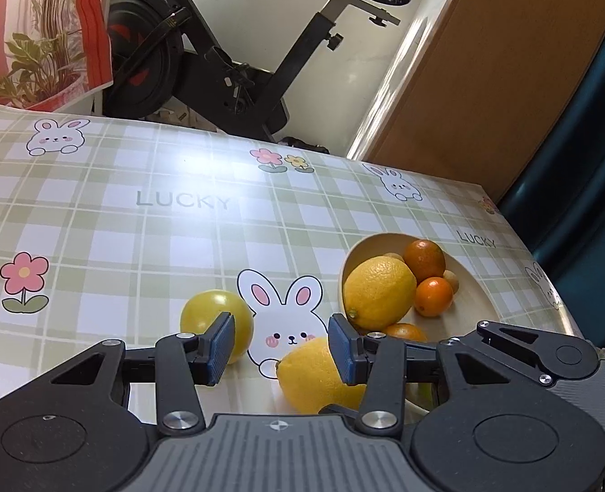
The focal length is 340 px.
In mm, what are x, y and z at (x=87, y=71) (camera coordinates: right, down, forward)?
(-648, -534, 773)

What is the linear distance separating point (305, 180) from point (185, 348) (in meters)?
0.32

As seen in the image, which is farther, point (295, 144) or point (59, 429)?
point (295, 144)

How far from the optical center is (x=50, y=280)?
0.19 metres

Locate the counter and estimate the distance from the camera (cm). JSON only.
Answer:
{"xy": [106, 225], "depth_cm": 24.3}

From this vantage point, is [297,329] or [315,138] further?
[315,138]

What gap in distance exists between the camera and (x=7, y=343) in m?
0.15

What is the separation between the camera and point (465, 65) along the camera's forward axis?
50.9 cm

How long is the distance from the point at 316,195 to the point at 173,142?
176 mm

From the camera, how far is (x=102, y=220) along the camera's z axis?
0.24 meters

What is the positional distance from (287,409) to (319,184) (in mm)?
268

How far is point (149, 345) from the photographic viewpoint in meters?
0.20

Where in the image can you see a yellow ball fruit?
[207,320]

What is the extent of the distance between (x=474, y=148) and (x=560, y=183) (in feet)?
0.68

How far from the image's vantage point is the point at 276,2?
98.9 cm

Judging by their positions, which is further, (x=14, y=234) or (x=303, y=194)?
(x=303, y=194)

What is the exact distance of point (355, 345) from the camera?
0.360ft

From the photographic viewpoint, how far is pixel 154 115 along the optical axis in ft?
3.79

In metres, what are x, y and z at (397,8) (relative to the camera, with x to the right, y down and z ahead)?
(0.327, -0.772, 0.876)
